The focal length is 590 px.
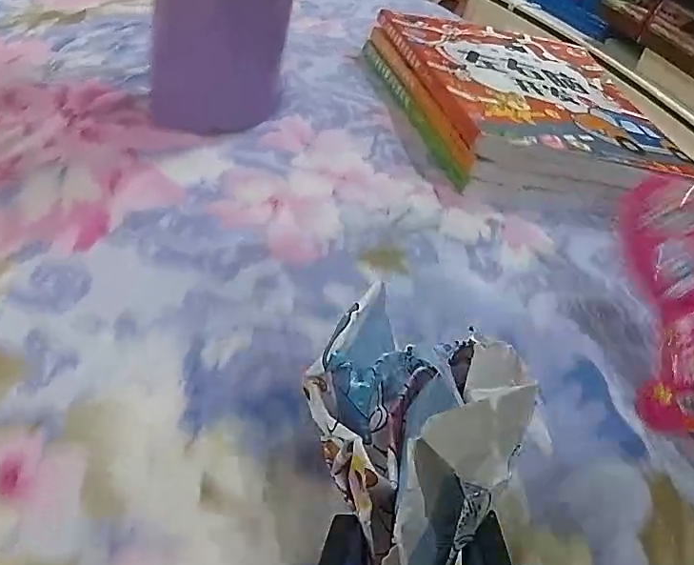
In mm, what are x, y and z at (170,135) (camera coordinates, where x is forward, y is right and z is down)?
(245, -77, -66)

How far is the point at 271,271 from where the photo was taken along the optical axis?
0.190 metres

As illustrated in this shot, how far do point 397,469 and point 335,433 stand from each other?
0.019 m

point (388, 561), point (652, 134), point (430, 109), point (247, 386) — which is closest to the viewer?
point (388, 561)

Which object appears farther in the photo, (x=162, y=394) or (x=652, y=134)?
(x=652, y=134)

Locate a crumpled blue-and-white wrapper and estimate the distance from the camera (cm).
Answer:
(426,442), 9.1 cm

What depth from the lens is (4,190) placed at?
0.664 feet

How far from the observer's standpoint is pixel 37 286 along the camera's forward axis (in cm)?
17.0

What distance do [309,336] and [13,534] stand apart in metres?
0.099

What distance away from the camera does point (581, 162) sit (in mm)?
252

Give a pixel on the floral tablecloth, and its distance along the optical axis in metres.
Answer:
[8,422], 0.131 metres

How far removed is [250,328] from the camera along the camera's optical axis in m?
0.171

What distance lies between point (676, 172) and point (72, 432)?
291 mm

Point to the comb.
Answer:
[675,259]

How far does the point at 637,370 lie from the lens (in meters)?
0.191

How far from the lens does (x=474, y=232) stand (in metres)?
0.229

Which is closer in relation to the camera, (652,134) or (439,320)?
(439,320)

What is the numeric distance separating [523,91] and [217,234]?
7.23 inches

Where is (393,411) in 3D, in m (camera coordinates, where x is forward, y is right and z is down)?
(0.098, 0.008, 0.022)

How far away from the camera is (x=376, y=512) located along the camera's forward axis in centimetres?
9.5
